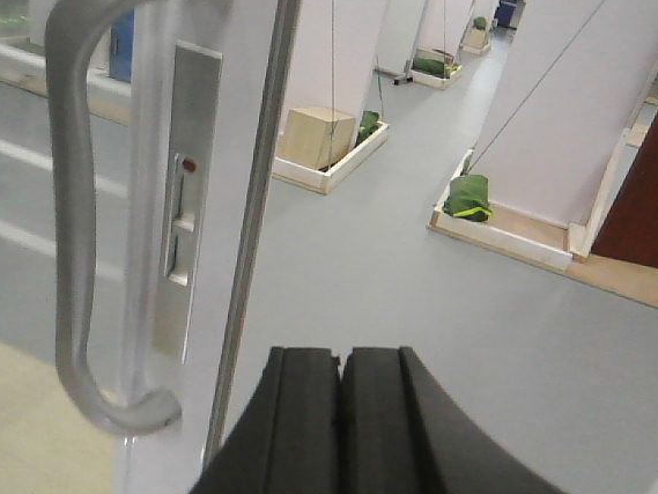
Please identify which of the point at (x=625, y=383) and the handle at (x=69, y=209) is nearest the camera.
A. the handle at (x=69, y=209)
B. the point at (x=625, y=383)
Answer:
A.
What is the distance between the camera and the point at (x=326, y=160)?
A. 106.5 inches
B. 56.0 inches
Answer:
A.
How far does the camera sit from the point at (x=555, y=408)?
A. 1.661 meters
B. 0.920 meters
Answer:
A.
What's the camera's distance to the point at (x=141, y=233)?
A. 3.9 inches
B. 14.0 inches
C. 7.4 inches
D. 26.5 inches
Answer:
B.
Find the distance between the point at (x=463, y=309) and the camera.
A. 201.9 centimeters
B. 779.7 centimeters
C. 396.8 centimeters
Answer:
A.
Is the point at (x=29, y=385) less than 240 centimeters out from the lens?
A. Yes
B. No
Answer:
A.
